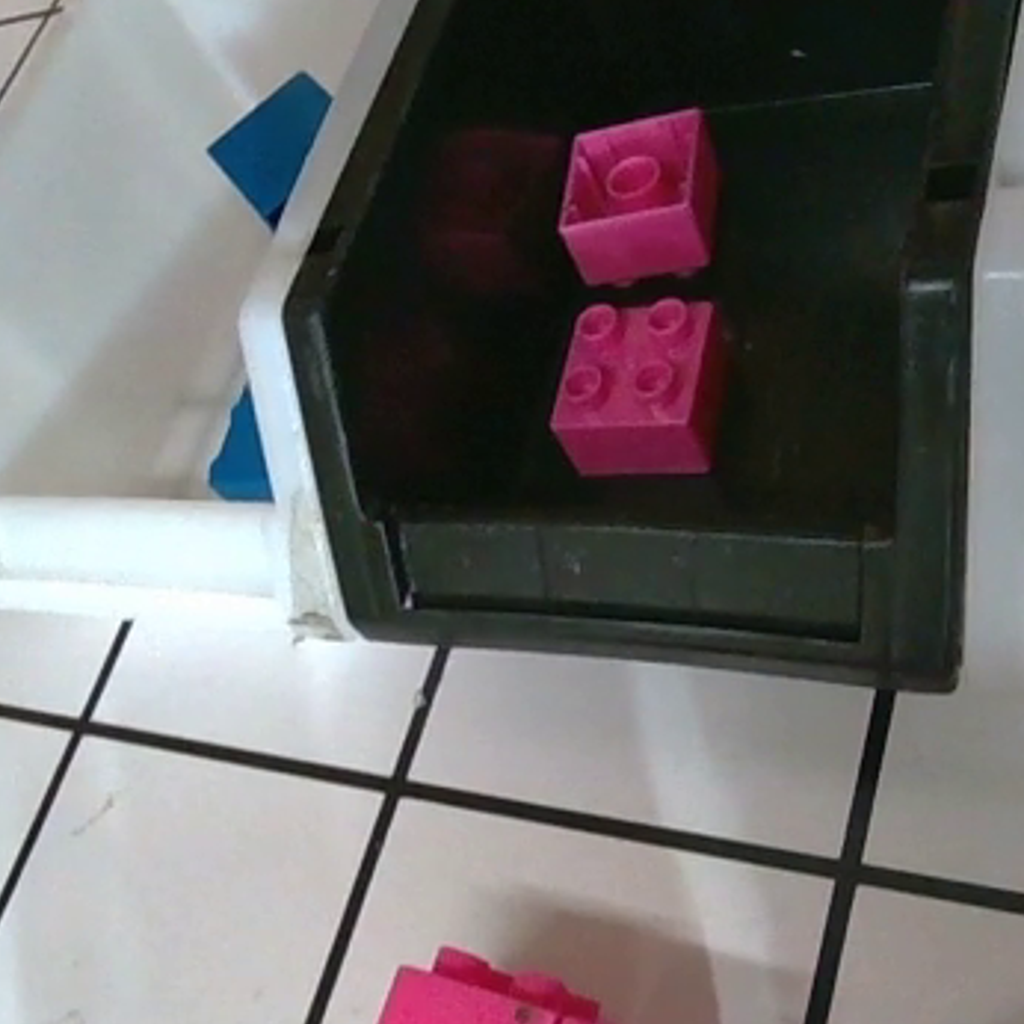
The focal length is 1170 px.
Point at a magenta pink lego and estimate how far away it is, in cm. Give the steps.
Position in the image: (643, 179)
Endpoints: (563, 210), (718, 187)
Size in the image = √((718 - 563)² + (210 - 187)²) = 157 px
Physical size ≈ 3.7 cm
Depth = focal length · physical size / size in the image = 1170 · 3.7 / 157 = 27.6 cm
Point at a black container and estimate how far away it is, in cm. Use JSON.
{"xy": [841, 78], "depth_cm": 28.4}
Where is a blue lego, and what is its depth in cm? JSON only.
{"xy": [261, 152], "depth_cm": 27.8}
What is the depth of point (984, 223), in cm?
16.2
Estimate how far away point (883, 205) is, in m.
0.268
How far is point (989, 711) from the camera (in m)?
0.214
